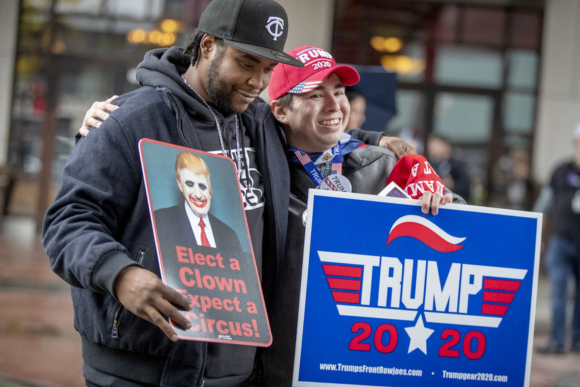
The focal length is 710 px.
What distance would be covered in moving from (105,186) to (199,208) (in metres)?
0.28

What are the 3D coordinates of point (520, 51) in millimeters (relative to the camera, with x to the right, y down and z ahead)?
(3816, -2355, 11677)

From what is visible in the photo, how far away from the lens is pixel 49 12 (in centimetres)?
1181

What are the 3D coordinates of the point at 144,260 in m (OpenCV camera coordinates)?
(-0.43, 0.20, 2.07)

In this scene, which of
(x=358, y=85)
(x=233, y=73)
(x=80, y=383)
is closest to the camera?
(x=233, y=73)

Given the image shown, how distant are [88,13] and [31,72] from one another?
1.43 metres

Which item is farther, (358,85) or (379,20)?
(379,20)

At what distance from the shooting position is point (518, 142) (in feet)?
38.2

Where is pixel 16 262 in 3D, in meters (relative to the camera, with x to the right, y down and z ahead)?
(-3.76, 0.95, 9.71)

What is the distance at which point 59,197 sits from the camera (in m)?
2.03

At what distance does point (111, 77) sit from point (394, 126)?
488cm

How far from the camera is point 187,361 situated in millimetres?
2106

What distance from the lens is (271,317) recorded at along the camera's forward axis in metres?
2.50

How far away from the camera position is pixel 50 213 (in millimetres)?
2026

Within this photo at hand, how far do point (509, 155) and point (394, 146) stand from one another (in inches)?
371

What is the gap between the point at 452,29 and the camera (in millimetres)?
11631

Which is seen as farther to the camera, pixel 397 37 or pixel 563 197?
pixel 397 37

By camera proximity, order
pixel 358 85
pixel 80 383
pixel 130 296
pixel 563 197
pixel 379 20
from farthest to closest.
pixel 379 20, pixel 563 197, pixel 80 383, pixel 358 85, pixel 130 296

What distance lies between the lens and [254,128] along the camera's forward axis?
2.49 m

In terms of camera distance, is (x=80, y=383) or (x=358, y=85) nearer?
(x=358, y=85)

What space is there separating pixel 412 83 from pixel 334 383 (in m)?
9.87

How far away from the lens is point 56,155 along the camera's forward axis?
12302 mm

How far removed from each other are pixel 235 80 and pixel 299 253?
2.18 feet
